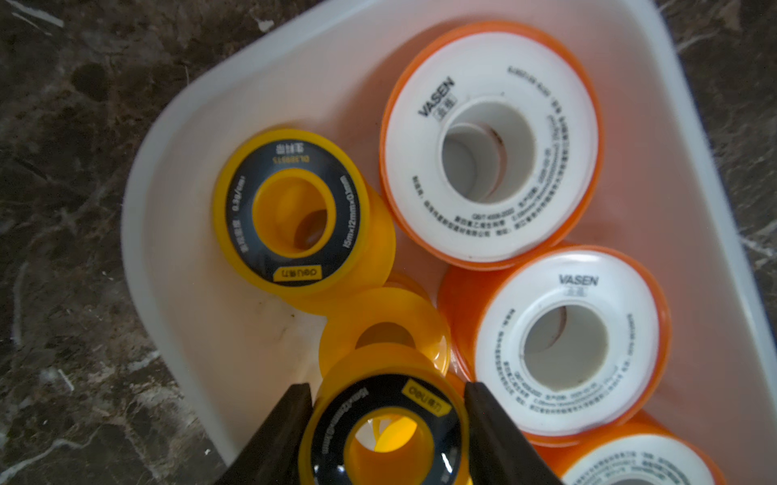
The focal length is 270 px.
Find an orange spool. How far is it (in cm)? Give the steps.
Pixel: (576, 382)
Edge pixels: (543, 253), (578, 442)
Apparent span = sqrt((578 - 543)^2 + (442 - 253)^2) = 192 px
Actual span: about 7.0 cm
Depth = focal length * actual span / apparent span = 270 * 7.0 / 192 = 9.8 cm
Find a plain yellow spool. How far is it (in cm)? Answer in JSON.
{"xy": [384, 314], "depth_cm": 11.5}
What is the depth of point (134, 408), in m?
0.145
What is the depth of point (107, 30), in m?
0.127
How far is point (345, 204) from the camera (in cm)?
9.4
